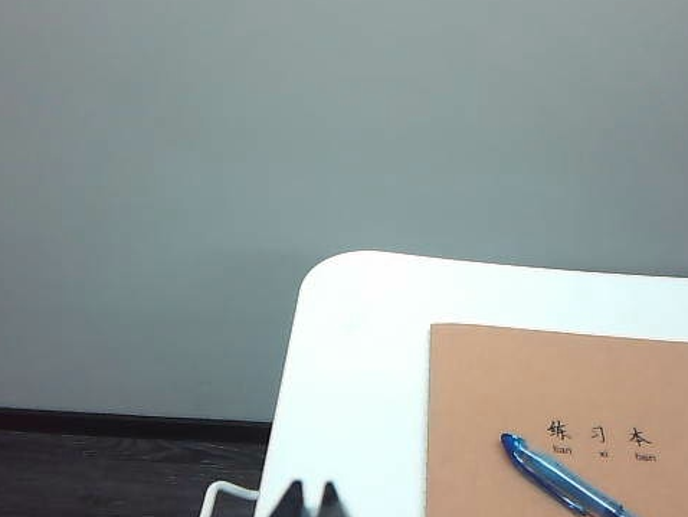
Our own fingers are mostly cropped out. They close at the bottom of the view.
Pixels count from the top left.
The approach depth from the fingertips to the pen seen at (x=544, y=473) is about 16.7 centimeters.
The approach depth from the fingertips to the notebook seen at (x=644, y=416) is about 21.2 centimeters.
Relative to the gripper, the pen seen at (x=544, y=473) is on the right.
Horizontally, the notebook seen at (x=644, y=416) is offset from the gripper to the right.
